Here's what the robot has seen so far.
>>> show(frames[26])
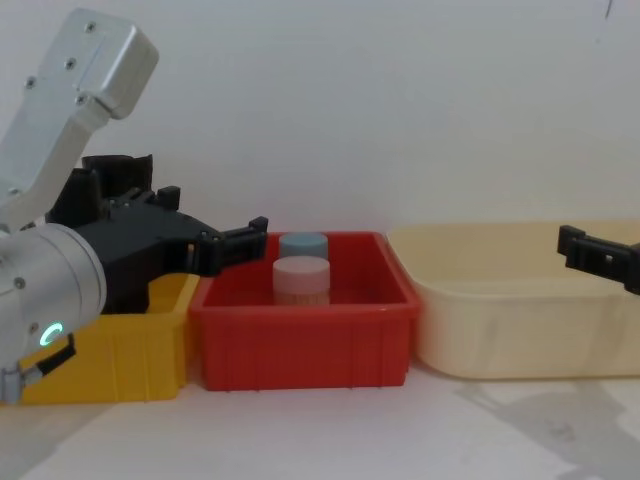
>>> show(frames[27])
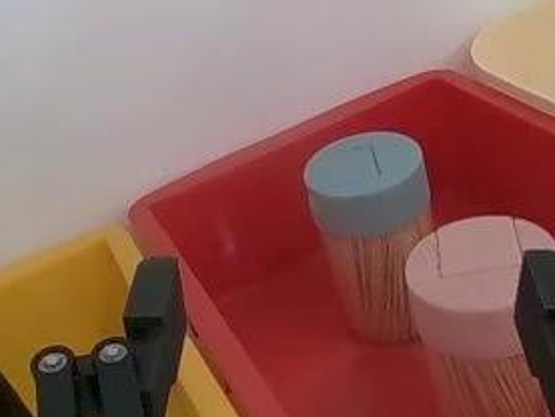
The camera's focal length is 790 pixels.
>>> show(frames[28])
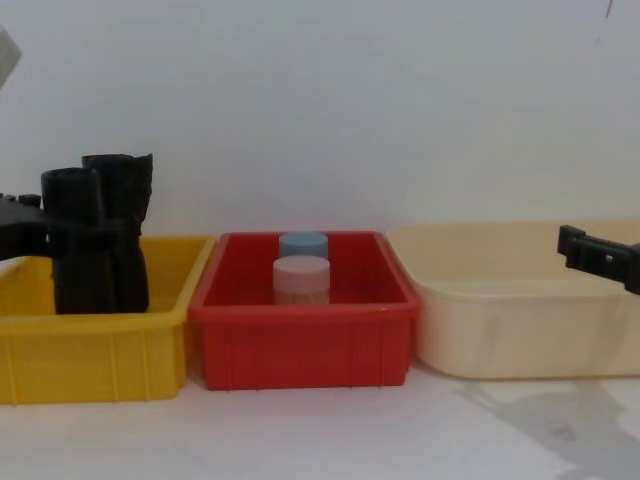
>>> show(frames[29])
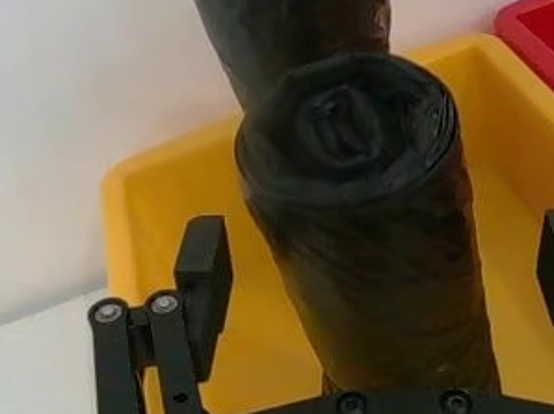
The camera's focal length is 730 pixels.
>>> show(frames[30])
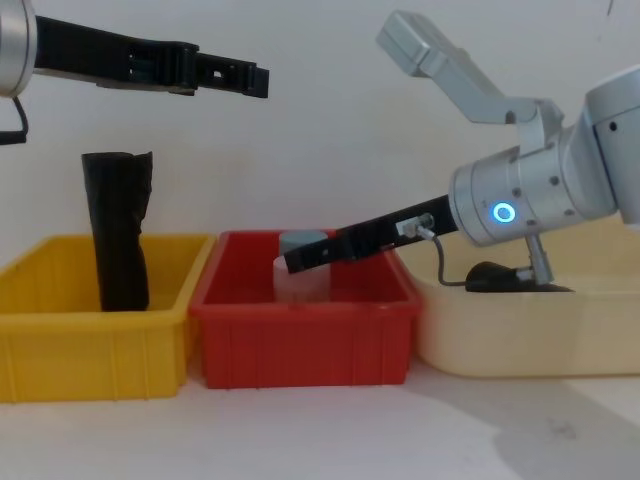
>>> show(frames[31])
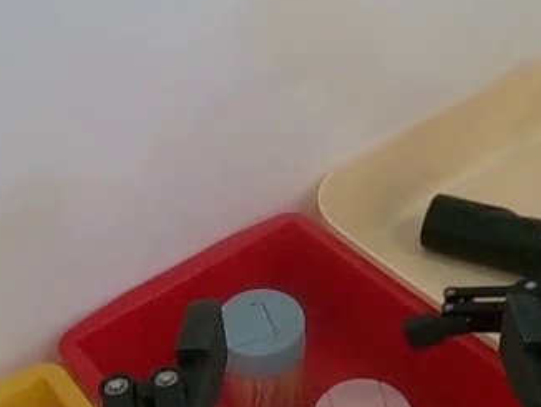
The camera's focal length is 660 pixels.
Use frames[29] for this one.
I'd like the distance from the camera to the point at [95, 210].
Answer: 32.9 centimeters
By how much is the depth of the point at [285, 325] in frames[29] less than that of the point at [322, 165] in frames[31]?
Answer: 18.4 centimeters
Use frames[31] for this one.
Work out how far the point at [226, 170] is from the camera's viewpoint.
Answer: 42.3 centimeters
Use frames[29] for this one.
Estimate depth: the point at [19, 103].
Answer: 29.4 centimeters
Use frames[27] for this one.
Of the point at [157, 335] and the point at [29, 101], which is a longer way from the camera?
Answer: the point at [29, 101]
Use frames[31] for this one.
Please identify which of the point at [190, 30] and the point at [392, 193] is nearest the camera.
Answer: the point at [190, 30]
